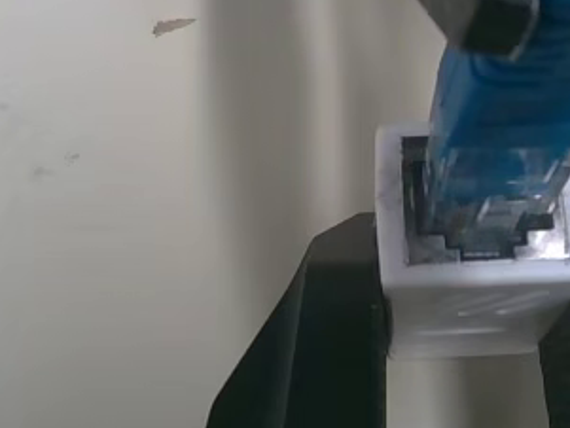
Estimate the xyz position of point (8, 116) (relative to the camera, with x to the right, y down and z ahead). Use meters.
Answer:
(-0.042, -0.015, 0.122)

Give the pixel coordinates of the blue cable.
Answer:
(540, 91)

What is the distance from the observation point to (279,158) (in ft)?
0.38

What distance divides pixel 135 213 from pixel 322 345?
52mm

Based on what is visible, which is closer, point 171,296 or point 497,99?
point 497,99

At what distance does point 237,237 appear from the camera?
11.1cm

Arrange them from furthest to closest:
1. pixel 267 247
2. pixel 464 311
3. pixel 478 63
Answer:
pixel 267 247 → pixel 464 311 → pixel 478 63

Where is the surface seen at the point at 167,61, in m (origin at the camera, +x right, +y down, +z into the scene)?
(-0.019, -0.025, 0.125)

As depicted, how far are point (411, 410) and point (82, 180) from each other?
0.06 metres

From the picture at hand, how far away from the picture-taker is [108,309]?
10.7 centimetres

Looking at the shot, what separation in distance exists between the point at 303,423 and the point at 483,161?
2.7 centimetres

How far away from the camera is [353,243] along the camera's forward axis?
0.08 metres

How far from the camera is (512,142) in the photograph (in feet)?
0.20

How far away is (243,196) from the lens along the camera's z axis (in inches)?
4.48

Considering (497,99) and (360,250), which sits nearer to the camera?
(497,99)

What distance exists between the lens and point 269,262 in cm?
10.9

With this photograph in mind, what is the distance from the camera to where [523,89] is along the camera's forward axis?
5.6 centimetres

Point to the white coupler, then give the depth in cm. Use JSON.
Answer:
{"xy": [478, 260], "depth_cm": 7.3}
